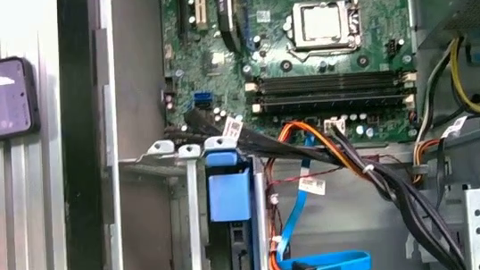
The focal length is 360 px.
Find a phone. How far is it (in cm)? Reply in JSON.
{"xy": [19, 97], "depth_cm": 34.9}
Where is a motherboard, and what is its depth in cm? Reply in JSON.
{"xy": [272, 46], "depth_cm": 34.5}
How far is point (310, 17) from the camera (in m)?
0.341
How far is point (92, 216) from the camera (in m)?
0.185
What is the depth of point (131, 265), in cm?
24.7
